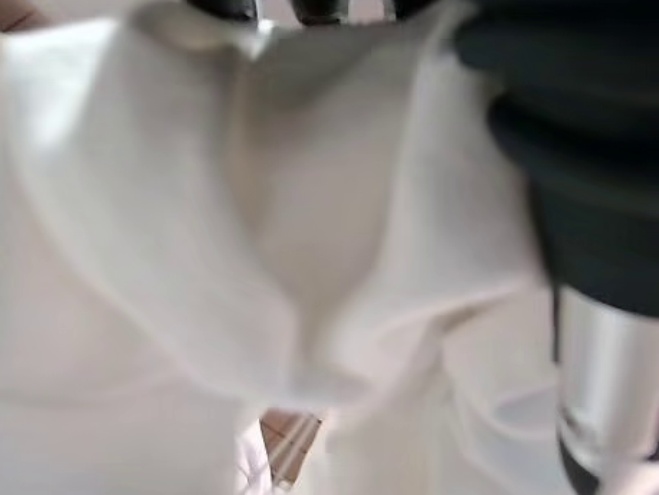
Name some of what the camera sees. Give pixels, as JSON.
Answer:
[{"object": "cloth", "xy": [199, 261]}]

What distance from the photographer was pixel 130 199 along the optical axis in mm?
95

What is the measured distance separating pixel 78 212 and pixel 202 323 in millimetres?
36

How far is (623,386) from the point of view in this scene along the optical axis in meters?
0.079

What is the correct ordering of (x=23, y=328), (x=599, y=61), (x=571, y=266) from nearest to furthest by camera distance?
(x=599, y=61)
(x=571, y=266)
(x=23, y=328)

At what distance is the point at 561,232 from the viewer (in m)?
0.073

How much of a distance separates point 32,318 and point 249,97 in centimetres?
6.6

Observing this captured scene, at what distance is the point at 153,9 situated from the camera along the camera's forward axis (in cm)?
8.7

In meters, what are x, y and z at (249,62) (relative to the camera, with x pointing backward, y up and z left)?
(-0.087, 0.034, 0.014)

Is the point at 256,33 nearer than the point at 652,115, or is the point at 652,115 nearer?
the point at 652,115

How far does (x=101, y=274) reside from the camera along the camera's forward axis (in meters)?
0.082

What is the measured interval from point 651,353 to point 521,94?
0.167ft

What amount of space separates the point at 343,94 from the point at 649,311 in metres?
0.064

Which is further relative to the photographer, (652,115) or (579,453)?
(579,453)

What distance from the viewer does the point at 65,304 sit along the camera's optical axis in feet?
0.335

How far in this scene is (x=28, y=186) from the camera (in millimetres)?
94

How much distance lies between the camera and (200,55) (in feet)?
0.278

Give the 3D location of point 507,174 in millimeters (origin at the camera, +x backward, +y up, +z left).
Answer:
(-77, 13, -31)
